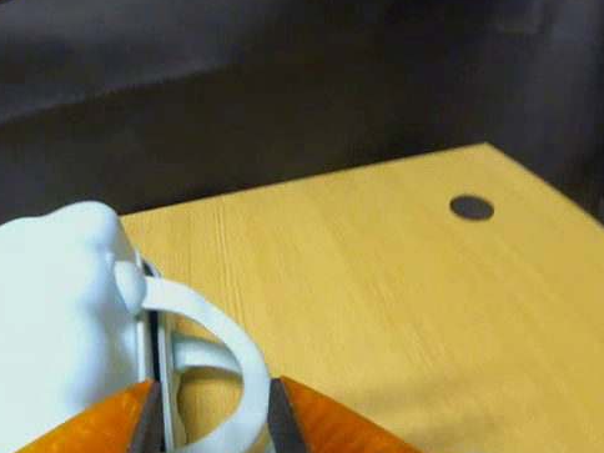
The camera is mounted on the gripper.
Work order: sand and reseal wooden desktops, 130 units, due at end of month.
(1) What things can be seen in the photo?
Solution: White object with curved handle, wooden table, orange and black gripper fingers, dark backdrop
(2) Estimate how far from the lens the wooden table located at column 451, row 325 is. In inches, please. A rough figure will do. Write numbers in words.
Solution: Twelve inches.
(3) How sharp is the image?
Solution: The image is somewhat soft and blurry, with little fine detail.
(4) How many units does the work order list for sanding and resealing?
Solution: The work order lists 130 units.
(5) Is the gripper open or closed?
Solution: The gripper is open, with a gap between its two fingers.
